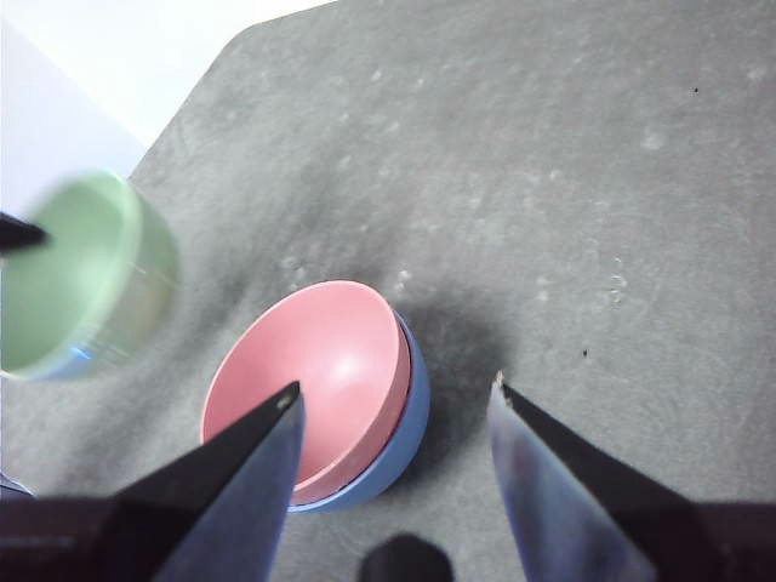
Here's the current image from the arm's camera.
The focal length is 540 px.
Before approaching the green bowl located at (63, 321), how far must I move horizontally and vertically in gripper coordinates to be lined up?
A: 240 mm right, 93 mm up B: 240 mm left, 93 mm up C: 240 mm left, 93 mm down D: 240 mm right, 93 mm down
C
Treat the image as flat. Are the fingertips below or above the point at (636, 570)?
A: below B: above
B
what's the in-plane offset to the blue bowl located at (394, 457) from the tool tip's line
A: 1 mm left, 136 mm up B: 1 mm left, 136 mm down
B
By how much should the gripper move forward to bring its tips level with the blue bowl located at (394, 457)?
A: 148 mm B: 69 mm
A
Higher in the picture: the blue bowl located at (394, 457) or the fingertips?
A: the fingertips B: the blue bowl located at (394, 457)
A
